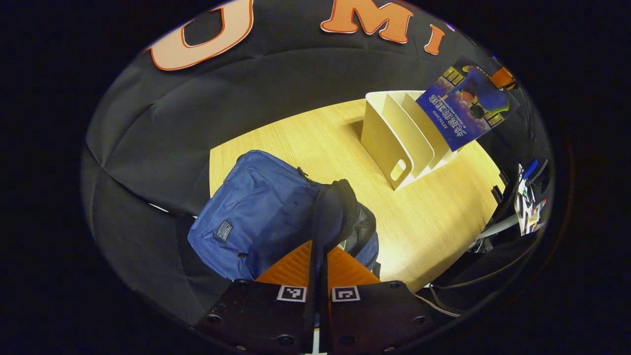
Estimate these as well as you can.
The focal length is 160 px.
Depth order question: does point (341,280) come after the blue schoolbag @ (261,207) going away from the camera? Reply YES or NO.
NO
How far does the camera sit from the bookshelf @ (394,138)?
roughly 31.6 centimeters
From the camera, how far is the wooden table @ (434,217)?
roughly 36.8 centimeters
